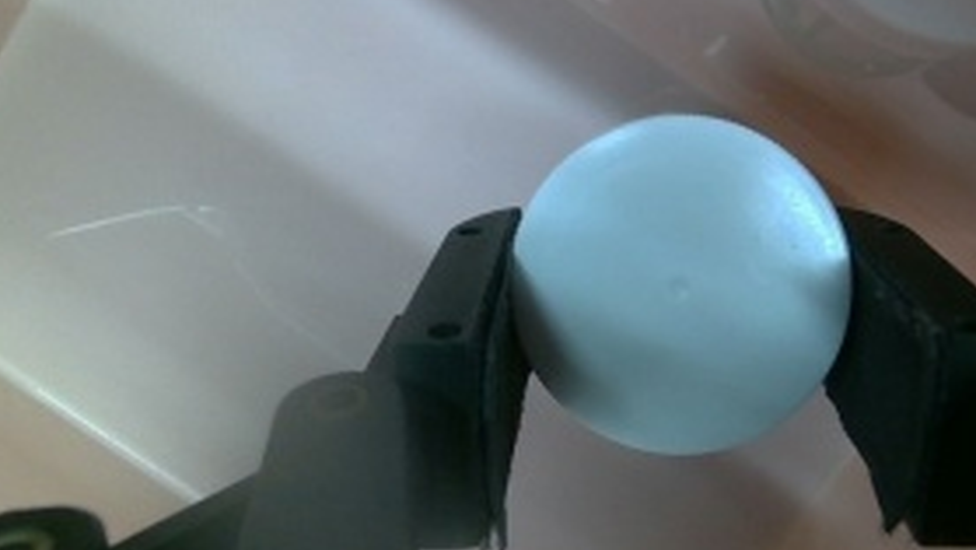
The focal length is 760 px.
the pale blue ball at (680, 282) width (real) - 3.8 cm
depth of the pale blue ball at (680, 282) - 8.3 cm
